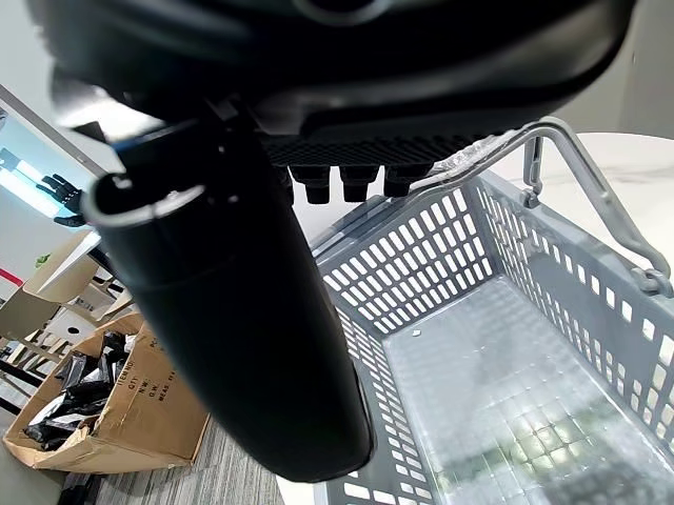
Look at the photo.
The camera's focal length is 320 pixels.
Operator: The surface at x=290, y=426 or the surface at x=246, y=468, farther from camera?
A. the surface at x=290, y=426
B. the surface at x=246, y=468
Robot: B
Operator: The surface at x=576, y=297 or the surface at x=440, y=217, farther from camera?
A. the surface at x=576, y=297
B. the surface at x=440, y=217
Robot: B
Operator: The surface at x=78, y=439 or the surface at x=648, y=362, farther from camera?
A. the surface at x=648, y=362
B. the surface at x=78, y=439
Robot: B
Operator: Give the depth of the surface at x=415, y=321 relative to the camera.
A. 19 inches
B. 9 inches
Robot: A
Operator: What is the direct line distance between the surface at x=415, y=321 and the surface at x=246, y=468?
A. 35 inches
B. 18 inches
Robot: A
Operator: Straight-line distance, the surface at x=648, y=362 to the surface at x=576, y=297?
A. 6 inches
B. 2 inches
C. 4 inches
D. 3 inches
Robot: D
